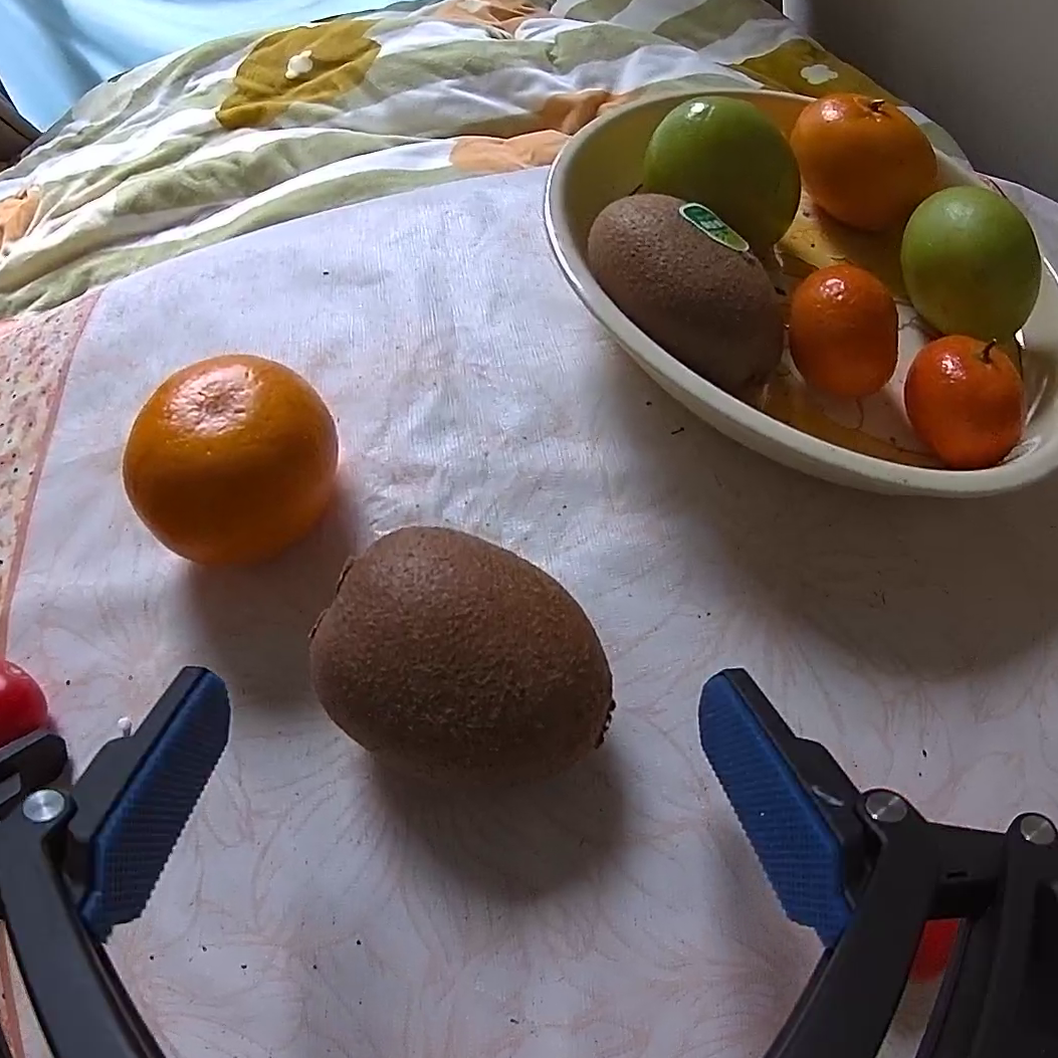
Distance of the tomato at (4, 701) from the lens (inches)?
5.4 inches.
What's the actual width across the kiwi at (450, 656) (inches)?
2.3 inches.
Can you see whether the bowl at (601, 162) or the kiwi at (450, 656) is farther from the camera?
The bowl.
